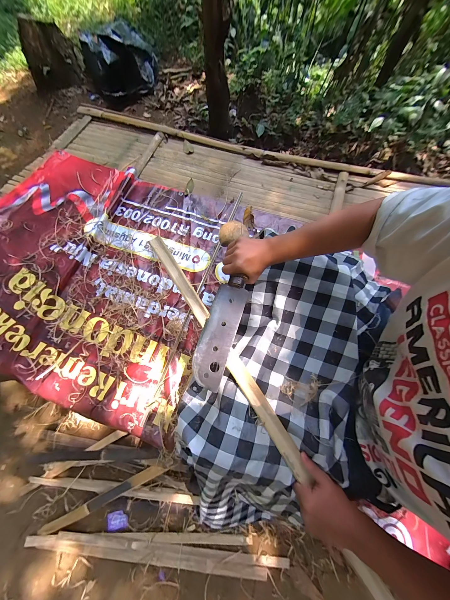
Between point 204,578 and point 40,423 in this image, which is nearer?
point 204,578

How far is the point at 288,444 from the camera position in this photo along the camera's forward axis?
389mm

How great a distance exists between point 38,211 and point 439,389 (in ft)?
4.107

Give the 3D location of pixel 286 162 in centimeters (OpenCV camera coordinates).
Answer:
(26.8, -59.9, 88.7)

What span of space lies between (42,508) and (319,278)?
134.3cm

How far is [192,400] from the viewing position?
1.531ft

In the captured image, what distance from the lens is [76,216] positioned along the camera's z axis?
32.05 inches

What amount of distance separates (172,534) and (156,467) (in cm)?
33.8

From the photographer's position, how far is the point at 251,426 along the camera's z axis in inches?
15.19

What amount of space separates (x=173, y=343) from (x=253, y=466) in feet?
1.232

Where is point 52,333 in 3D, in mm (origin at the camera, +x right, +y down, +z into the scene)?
(-555, 109, 654)

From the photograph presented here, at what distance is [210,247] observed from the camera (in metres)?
0.761

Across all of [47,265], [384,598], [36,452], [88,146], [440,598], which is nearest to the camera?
[440,598]

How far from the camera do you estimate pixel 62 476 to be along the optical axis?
2.812ft

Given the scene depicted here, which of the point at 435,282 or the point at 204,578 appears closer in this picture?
the point at 435,282

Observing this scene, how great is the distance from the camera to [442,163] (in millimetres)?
1451

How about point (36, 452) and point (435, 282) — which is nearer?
point (435, 282)

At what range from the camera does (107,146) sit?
0.990m

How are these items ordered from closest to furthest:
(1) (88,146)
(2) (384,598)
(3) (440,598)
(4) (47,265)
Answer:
(3) (440,598) → (2) (384,598) → (4) (47,265) → (1) (88,146)

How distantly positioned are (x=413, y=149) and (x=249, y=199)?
5.160 ft

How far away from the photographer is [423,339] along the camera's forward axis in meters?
0.251

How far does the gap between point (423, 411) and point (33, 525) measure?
1.358m

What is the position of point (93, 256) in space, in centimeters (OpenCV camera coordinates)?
(-48.2, -15.9, 74.6)
